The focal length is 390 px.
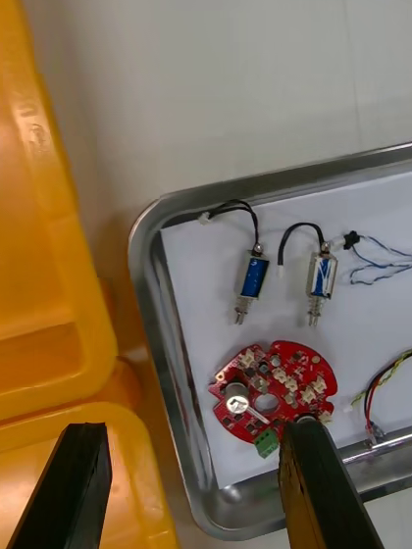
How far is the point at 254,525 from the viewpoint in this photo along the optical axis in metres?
0.29

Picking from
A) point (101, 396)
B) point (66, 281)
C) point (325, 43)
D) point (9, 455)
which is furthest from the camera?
point (9, 455)

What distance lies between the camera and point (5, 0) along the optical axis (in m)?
0.15

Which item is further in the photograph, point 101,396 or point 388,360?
point 388,360

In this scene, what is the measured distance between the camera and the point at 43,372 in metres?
0.20

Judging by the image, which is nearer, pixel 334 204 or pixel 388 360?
pixel 334 204

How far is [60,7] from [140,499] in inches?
11.37

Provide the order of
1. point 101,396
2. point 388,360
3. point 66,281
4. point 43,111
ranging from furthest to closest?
point 388,360
point 101,396
point 66,281
point 43,111

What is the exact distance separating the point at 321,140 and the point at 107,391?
210 mm

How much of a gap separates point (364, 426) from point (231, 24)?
0.32m

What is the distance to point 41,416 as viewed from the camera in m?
0.20

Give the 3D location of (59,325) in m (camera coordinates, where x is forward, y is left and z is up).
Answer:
(0.256, 0.097, -0.034)

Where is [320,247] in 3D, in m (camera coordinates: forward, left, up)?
(0.273, -0.081, 0.019)

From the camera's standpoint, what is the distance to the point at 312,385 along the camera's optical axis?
0.28 metres

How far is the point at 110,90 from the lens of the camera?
22.7cm

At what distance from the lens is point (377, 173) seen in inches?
10.54

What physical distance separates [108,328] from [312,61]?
8.31 inches

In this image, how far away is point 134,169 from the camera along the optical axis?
241 millimetres

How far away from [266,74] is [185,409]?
22.9 cm

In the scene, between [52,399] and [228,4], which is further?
[228,4]

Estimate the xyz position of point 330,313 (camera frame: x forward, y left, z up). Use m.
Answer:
(0.290, -0.092, -0.028)

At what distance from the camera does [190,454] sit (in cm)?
26.7

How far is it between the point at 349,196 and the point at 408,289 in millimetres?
90
